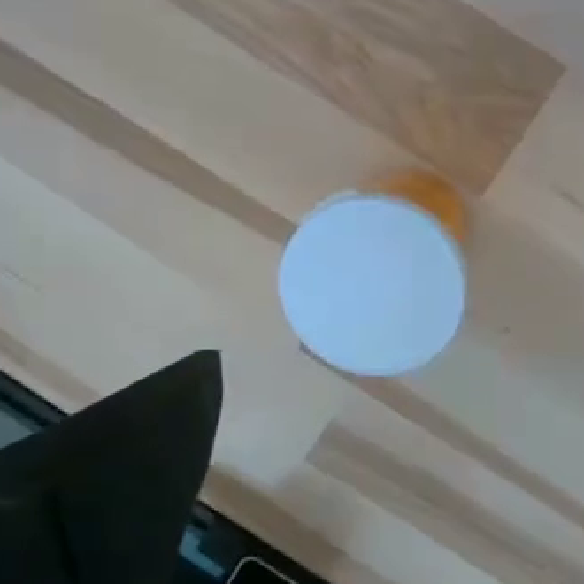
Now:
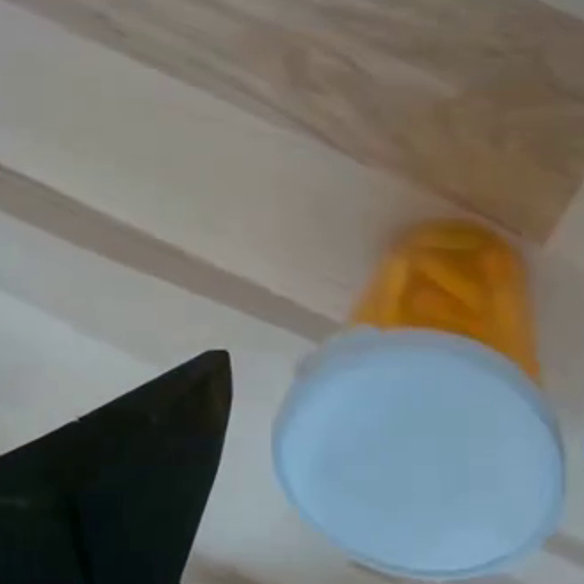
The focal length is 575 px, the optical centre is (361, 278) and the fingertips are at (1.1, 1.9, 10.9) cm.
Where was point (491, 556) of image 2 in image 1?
[399, 366]
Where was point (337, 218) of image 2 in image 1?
[332, 159]
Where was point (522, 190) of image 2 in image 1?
[469, 153]
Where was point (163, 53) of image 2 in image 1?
[225, 23]
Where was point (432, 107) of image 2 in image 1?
[413, 86]
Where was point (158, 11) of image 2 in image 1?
out of view
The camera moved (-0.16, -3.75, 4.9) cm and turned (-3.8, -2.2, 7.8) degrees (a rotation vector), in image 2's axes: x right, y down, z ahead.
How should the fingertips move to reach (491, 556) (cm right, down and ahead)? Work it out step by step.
Match in image 1: (399, 366)
Lens distortion: small
Without the rotation = (399, 366) rotated by (3.8, 2.2, -7.8) degrees = (430, 320)
Disparity in y = 320 - 556 = -236 px
Pixels from centre = 320 - 278 = 42 px
Depth = (focal length * move down - pixels from centre * move ahead) / disparity = (575 * (-3.75) - 42 * 4.9) / (-236) = (-2156.25 - 205.8) / (-236) = -2362.05 / (-236) = 10.0 cm
Right of the camera = (x - centre x) * depth / focal length = (491 - 361) * 10.0 / 575 = 2.3 cm
Down from the camera = (y - centre y) * depth / focal length = (556 - 278) * 10.0 / 575 = 4.8 cm
From the fingertips = (right, down, depth) - fingertips = (2.3, 4.8, 10.0) - (1.1, 1.9, 10.9) = (1.2, 2.9, -0.9) cm
Between the fingers? no
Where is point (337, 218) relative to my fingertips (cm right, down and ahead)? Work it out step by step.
Match in image 1: (332, 159)
Lens distortion: small
Without the rotation = (332, 159) rotated by (3.8, 2.2, -7.8) degrees = (335, 123)
Disparity in y = 123 - 218 = -95 px
Pixels from centre = 123 - 278 = -155 px
Depth = (focal length * move down - pixels from centre * move ahead) / disparity = (575 * (-3.75) - (-155) * 4.9) / (-95) = (-2156.25 - (-759.5)) / (-95) = -1396.75 / (-95) = 14.7 cm
Right of the camera = (x - centre x) * depth / focal length = (337 - 361) * 14.7 / 575 = -0.6 cm
Down from the camera = (y - centre y) * depth / focal length = (218 - 278) * 14.7 / 575 = -1.5 cm
From the fingertips = (right, down, depth) - fingertips = (-0.6, -1.5, 14.7) - (1.1, 1.9, 10.9) = (-1.7, -3.4, 3.8) cm
Between the fingers? no
